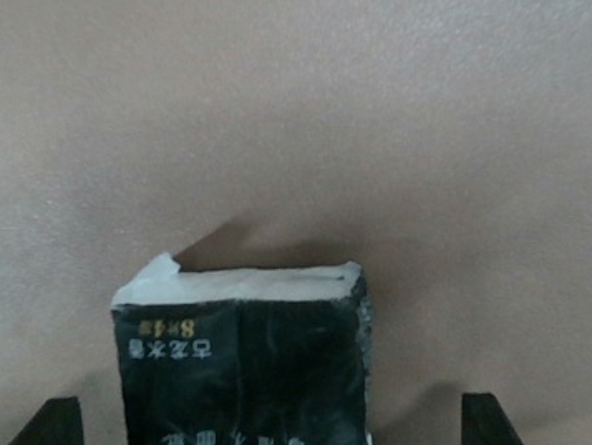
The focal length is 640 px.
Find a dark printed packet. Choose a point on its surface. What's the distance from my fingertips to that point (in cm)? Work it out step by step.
Where the fingertips would meet: at (273, 407), depth: about 16.4 cm
Dark printed packet: at (242, 362), depth: about 13.3 cm
Ahead = object depth - fingertip depth = 13.3 - 16.4 = -3.1 cm
Right of the fingertips: about -0.4 cm
Down from the fingertips: about -2.1 cm
Distance = sqrt(ahead^2 + right^2 + down^2) = sqrt((-3.1)^2 + (-0.4)^2 + (-2.1)^2) = 3.8 cm
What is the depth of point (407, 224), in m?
0.150
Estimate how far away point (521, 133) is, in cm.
14.5
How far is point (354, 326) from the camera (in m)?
0.131
